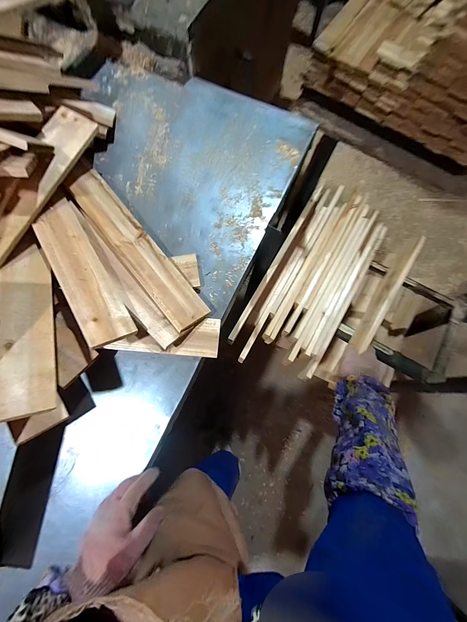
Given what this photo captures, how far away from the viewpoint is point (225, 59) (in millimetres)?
880

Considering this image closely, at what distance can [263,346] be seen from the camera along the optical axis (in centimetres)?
122.6

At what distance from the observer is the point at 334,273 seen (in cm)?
77.5

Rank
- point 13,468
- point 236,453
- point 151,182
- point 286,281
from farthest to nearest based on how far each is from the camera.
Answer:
point 236,453 > point 286,281 > point 151,182 > point 13,468

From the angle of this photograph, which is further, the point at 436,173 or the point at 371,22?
the point at 436,173

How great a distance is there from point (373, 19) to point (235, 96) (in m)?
1.13

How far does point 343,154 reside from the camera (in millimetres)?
1431

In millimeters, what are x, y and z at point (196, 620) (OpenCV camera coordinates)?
(-31, 258, 221)

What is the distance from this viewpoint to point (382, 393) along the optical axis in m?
0.53

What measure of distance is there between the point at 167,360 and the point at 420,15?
1.97 meters

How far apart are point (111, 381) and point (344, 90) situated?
1659mm

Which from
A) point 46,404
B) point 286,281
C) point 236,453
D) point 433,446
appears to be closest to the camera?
point 46,404

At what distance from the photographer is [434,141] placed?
1.26 m

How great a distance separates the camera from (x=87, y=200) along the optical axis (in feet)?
1.83

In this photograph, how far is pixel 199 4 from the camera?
637 mm

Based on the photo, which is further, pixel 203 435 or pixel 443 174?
pixel 443 174

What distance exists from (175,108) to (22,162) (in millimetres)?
418

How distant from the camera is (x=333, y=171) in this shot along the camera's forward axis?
145.9 centimetres

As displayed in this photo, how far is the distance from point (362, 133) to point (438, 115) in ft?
1.09

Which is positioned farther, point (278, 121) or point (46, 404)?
point (278, 121)

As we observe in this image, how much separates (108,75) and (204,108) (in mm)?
273

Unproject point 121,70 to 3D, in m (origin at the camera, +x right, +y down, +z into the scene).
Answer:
(-0.298, -0.645, 0.709)

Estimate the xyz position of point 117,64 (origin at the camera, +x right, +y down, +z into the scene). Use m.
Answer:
(-0.313, -0.666, 0.715)
